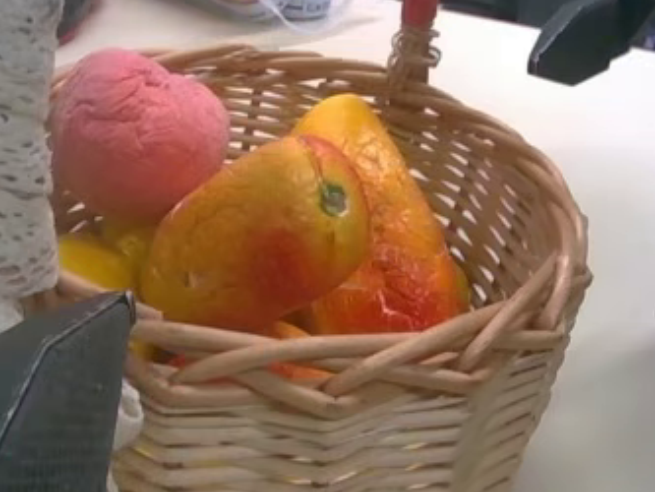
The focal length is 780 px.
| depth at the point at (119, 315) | 9.8 centimetres |
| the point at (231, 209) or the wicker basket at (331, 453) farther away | the point at (231, 209) |
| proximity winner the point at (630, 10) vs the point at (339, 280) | the point at (339, 280) |
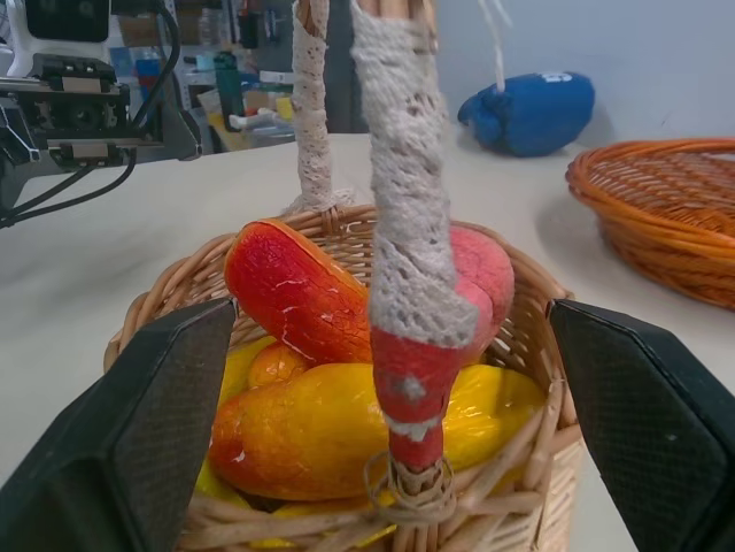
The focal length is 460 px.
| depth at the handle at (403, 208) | 7.3 centimetres |
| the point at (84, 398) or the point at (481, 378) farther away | the point at (481, 378) |
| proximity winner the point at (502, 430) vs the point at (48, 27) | the point at (502, 430) |
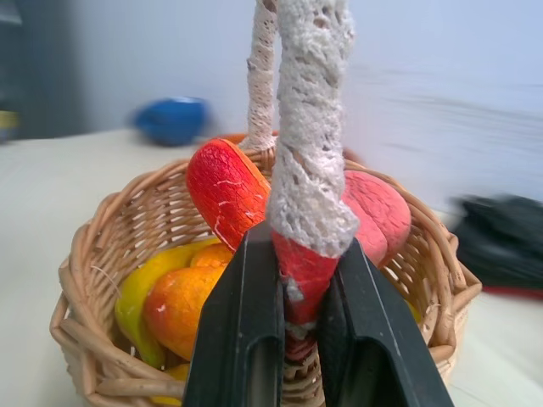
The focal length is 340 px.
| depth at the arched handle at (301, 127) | 6.2 centimetres |
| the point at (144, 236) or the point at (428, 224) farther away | the point at (144, 236) |
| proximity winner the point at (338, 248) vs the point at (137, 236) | the point at (338, 248) |
